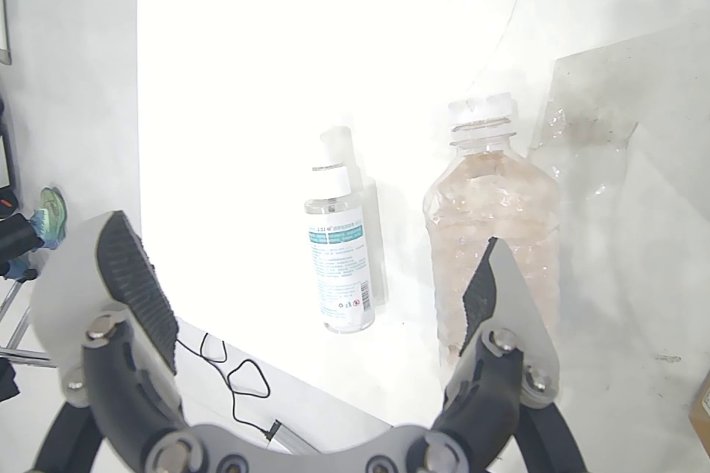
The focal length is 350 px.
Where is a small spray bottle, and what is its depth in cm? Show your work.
Pixel: (334, 209)
Endpoints: (324, 141), (349, 333)
Span in the image = √((349 - 324)² + (333 - 141)²) = 194 px
Real span ≈ 13.1 cm
Distance = focal length · real span / span in the image = 350 · 13.1 / 194 = 23.6 cm
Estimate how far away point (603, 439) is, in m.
0.224
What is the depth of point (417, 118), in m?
0.219
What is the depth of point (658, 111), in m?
0.166
